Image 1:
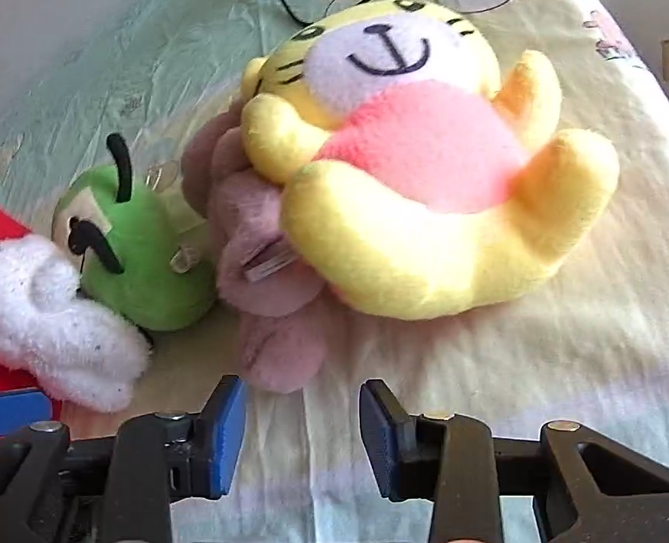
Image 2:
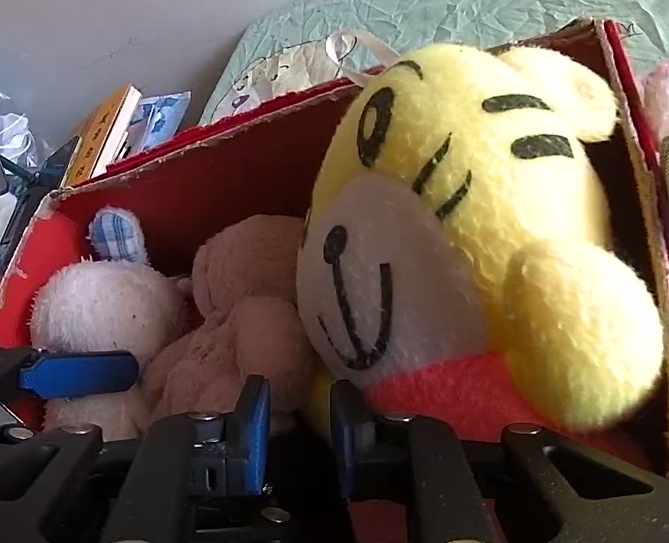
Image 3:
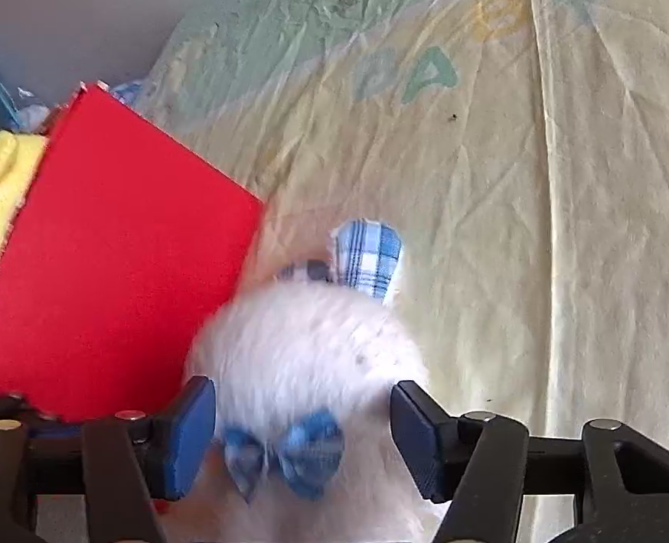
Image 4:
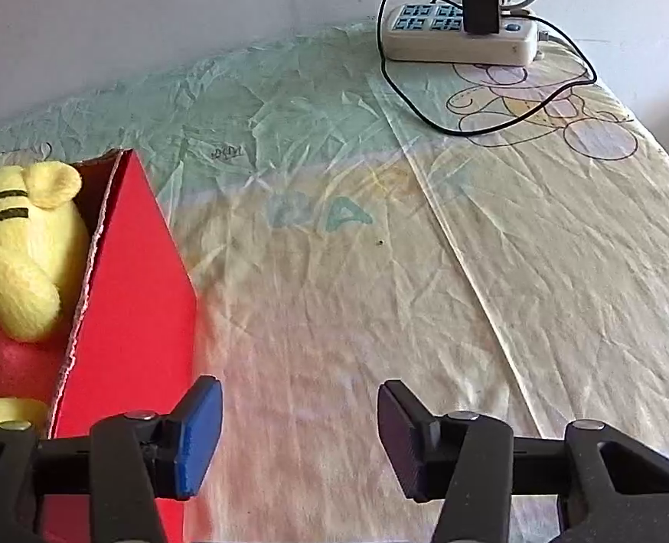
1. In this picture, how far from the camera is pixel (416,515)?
approx. 0.262m
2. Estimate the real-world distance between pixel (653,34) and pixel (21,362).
approx. 0.856m
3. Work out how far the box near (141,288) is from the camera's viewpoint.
approx. 0.270m
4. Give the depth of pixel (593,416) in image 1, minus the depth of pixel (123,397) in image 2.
-0.030m
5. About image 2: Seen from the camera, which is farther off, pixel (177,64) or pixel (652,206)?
pixel (177,64)
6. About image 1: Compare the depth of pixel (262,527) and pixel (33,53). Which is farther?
pixel (33,53)
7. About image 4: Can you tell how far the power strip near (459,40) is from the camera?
approx. 0.510m
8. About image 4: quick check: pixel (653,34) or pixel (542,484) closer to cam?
pixel (542,484)
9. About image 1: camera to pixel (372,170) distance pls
approx. 0.192m
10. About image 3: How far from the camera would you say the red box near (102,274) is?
approx. 0.252m
